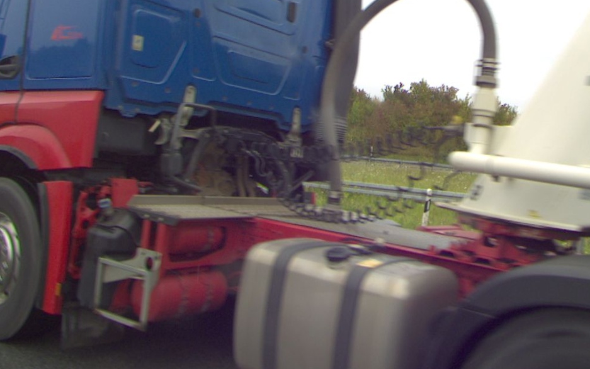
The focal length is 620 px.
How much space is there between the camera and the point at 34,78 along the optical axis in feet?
13.7

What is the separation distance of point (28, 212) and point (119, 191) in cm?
74

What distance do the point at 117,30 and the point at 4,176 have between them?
1.47 m

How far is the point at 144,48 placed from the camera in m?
3.59

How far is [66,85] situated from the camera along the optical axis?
402cm

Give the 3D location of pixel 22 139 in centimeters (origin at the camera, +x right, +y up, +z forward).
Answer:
(-172, 29, 433)

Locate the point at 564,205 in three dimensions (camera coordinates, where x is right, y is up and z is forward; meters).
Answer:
(1.31, -0.10, 2.86)

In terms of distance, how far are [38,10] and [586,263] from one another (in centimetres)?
367

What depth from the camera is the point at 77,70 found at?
13.0 feet

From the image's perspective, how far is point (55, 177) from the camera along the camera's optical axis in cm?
474

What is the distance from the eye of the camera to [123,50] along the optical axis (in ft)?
12.2

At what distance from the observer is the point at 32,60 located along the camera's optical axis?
427 centimetres

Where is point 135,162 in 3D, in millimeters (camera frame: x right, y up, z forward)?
(-855, 122, 3585)

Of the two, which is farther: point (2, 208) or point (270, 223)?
point (2, 208)

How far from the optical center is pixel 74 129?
3.94m

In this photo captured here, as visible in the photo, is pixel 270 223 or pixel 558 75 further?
pixel 270 223

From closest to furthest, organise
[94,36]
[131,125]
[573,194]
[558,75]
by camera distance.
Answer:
[573,194], [558,75], [131,125], [94,36]

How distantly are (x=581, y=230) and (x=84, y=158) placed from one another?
280 centimetres

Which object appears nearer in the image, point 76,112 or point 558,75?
point 558,75

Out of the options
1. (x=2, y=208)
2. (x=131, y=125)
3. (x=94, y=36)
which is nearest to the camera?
(x=131, y=125)

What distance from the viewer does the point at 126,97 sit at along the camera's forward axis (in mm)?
3680

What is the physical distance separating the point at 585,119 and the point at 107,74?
2.66 m

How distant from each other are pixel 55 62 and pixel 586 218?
323cm
